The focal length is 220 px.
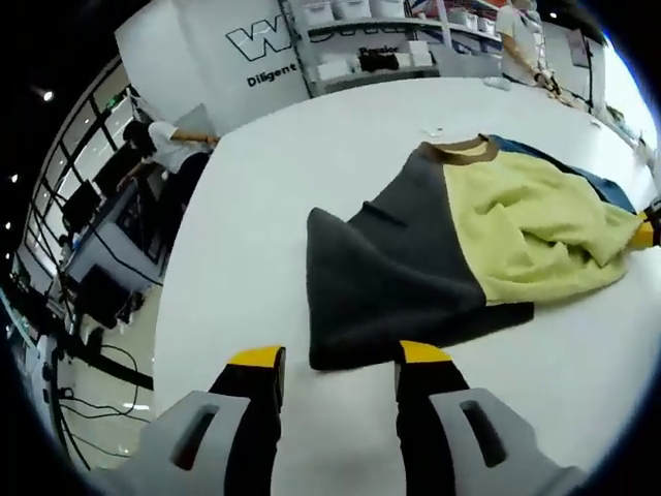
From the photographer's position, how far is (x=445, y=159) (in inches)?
9.28

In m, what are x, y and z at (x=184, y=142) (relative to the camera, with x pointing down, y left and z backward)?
(-0.798, 1.136, -1.213)

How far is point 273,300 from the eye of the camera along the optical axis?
178mm

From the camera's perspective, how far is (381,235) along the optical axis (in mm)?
187

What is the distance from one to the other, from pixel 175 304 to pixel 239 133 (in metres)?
0.635

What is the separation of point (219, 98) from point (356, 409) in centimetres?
251.1

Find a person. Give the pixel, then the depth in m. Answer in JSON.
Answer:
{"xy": [170, 145], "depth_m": 1.146}

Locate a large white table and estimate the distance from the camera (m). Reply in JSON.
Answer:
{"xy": [310, 166], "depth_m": 0.309}

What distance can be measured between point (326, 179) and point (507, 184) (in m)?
0.223

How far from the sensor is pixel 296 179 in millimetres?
296

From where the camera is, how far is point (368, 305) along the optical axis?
5.42 inches

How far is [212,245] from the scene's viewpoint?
24.9 centimetres

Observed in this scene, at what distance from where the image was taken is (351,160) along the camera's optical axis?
294 millimetres

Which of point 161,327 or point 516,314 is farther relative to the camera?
point 161,327

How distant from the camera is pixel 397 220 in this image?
19.3 centimetres

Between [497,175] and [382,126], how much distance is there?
24.3 cm

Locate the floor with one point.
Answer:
[109,389]

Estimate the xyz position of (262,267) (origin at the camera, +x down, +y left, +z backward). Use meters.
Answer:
(0.018, 0.071, -0.205)

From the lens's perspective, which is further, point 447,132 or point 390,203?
point 447,132

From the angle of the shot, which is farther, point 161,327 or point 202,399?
point 161,327
